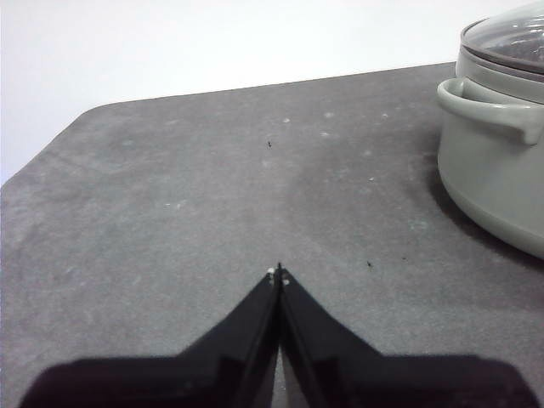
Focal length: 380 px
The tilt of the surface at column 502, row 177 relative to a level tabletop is 89 deg.
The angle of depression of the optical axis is 33 deg.
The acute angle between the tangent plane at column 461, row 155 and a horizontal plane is 89 deg.
